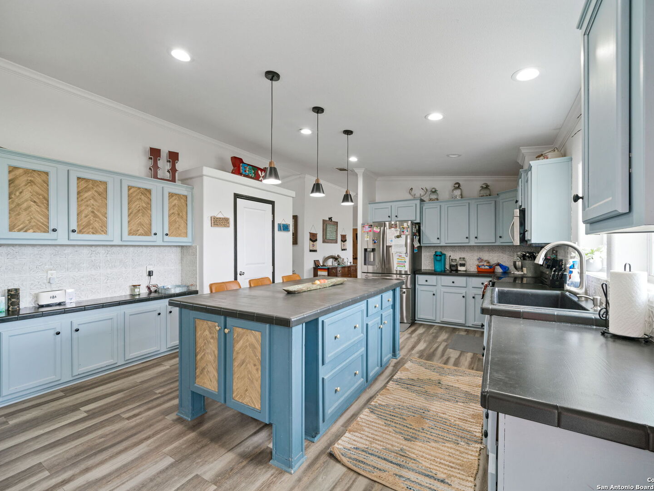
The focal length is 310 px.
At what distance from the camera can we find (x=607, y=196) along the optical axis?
0.82 meters

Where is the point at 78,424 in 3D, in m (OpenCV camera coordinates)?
(-1.76, 1.27, 2.20)

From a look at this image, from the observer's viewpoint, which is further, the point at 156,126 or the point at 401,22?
the point at 156,126

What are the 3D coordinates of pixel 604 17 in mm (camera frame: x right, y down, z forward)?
(781, -641, 866)

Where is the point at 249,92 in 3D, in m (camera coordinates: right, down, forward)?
(-0.70, -1.39, 2.80)

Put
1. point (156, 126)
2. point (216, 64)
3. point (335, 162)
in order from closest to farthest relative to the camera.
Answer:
point (216, 64)
point (156, 126)
point (335, 162)

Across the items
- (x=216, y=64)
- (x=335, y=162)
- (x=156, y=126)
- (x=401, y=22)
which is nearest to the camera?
(x=401, y=22)

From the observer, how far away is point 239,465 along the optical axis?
1812 millimetres

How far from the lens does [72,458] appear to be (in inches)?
73.0

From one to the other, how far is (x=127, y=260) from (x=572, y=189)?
15.4 feet

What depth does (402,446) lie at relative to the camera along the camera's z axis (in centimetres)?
198

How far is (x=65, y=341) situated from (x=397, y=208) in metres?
4.78

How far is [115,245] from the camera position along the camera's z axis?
3.28m

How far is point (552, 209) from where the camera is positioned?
10.1 feet

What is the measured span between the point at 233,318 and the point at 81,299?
85.2 inches

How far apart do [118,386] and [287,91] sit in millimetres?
3049

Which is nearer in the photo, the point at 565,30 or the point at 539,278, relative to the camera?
the point at 565,30

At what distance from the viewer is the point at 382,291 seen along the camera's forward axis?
2.96 m

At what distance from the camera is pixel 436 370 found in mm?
3182

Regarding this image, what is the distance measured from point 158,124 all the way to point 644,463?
4.46 meters

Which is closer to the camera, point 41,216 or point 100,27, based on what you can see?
point 100,27

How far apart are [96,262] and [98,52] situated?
77.8 inches

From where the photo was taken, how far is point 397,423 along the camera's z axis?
2223mm
